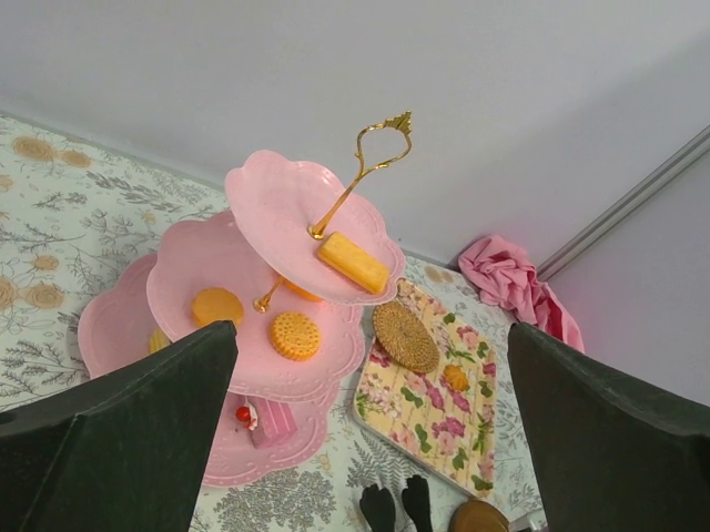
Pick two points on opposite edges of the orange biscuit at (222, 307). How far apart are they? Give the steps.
Real size ≈ 3.8 cm
Edge pixels: (192, 307), (242, 307)
Size in the image = 242 - 192 = 50 px
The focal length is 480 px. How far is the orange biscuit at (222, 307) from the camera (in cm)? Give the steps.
Depth = focal length × real size / size in the image = 480 × 3.8 / 50 = 36.5 cm
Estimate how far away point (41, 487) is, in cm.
6.4
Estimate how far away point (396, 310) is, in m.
0.69
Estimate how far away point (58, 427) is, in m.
0.07
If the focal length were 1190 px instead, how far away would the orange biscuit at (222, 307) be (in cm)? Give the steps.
Depth = focal length × real size / size in the image = 1190 × 3.8 / 50 = 90.4 cm
